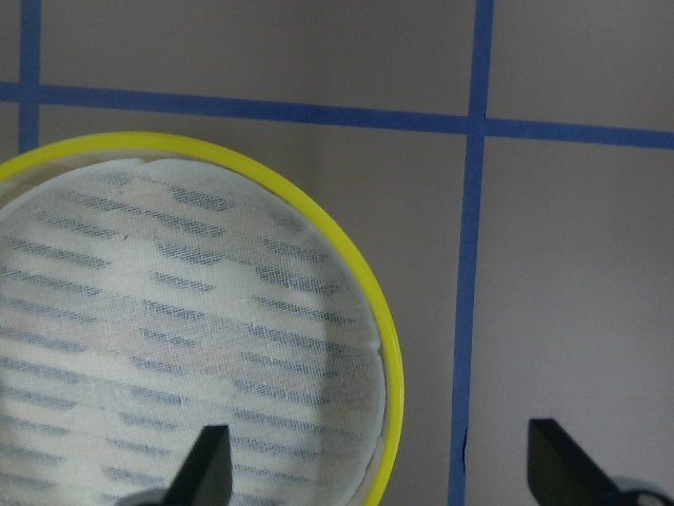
What is the distance between the point at (512, 233) and the point at (145, 276), measured point to point, in millimetres?
Answer:
193
The point at (512, 233) — depth, in millimetres?
Answer:
269
Give me the depth of the point at (262, 311). In millimetres, please.
Answer:
243
